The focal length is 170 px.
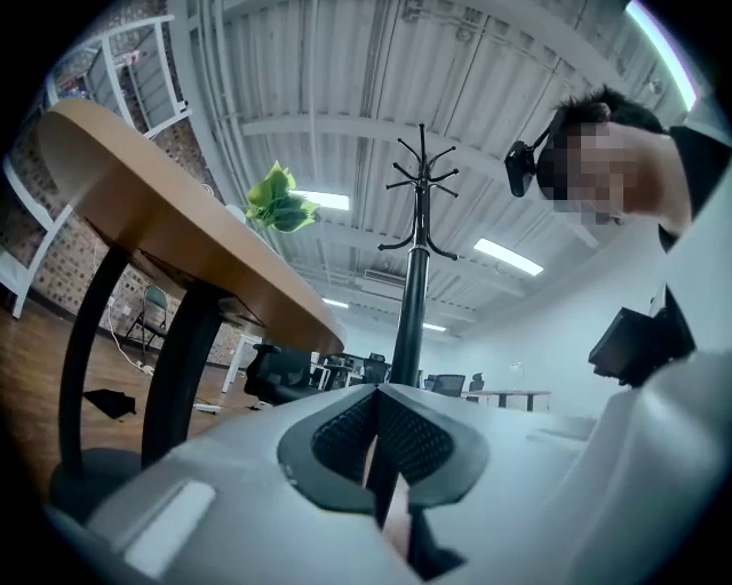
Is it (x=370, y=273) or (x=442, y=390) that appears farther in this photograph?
(x=370, y=273)

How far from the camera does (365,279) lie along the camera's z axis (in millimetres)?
3692

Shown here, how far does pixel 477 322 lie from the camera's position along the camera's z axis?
4.386 meters

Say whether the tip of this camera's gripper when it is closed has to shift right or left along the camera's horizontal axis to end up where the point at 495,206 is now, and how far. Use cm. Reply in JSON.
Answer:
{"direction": "right", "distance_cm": 170.1}

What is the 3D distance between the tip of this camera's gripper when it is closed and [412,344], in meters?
0.214

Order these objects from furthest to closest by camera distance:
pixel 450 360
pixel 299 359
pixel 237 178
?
pixel 450 360
pixel 237 178
pixel 299 359

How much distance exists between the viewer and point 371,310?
5496mm

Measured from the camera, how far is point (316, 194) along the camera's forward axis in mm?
1793

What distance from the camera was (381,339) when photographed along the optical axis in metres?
5.190

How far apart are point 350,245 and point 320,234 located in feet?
1.854

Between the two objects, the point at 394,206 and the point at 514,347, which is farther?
the point at 514,347

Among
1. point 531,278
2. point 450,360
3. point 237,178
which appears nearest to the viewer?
point 237,178

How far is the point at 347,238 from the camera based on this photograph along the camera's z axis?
2.869 metres

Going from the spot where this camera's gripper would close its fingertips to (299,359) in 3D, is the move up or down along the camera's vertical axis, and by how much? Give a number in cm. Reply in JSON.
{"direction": "down", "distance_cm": 42.5}

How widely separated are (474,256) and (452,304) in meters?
1.915

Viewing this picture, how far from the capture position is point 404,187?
210.8 centimetres

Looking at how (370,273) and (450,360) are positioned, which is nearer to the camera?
(370,273)

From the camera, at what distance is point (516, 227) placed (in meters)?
2.107

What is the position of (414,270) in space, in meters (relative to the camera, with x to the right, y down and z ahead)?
(0.093, -0.066, 0.383)

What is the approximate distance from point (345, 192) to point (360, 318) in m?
3.775

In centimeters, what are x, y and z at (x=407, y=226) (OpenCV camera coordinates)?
(56.1, -119.0, 268.1)

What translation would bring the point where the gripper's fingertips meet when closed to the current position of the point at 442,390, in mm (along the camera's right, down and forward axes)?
(1018, 1319, 2209)

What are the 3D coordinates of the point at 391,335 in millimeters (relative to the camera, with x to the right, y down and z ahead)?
(560, 1127, 5241)

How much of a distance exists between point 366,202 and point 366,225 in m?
0.449

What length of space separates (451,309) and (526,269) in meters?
2.586

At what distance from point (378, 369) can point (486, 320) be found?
3.060 metres

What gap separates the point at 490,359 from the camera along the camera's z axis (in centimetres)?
347.8
